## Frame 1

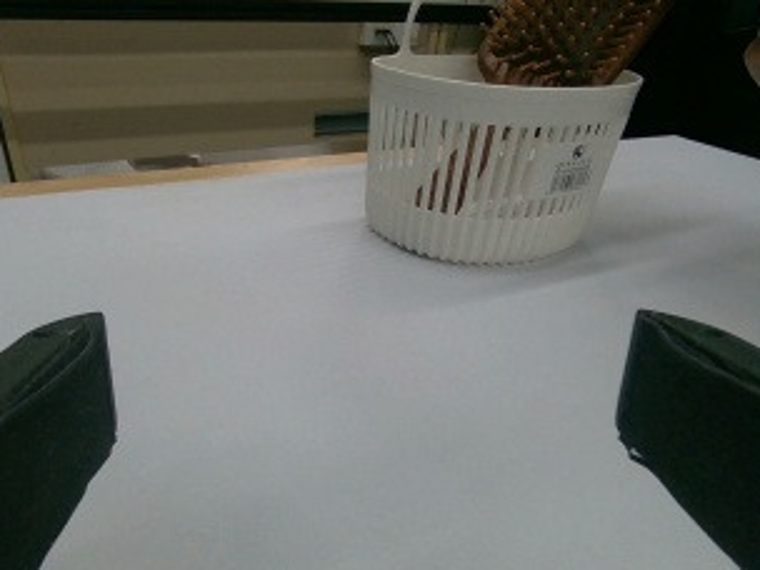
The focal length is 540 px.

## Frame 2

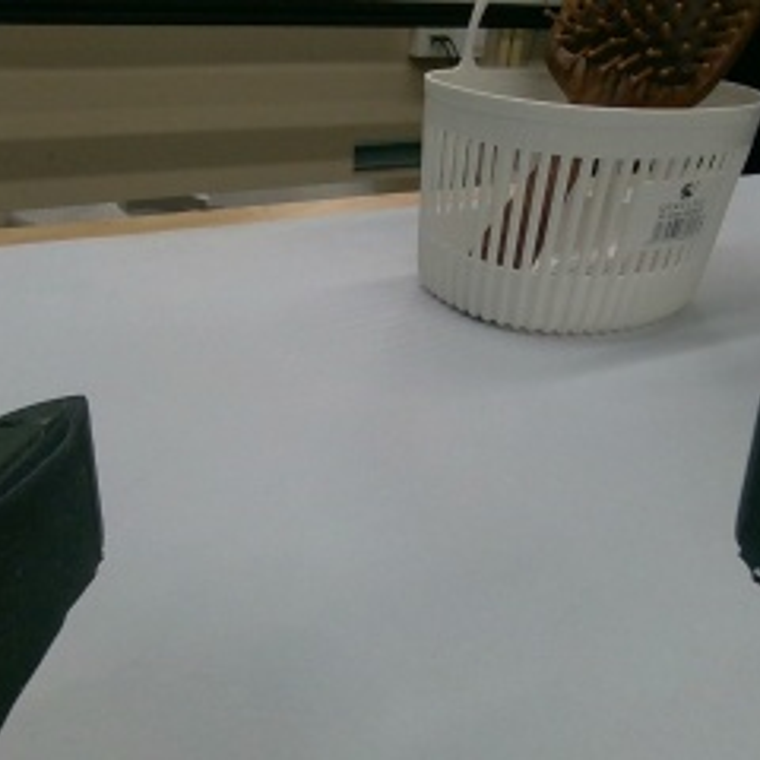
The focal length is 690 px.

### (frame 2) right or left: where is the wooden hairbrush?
right

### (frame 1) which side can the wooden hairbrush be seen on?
right

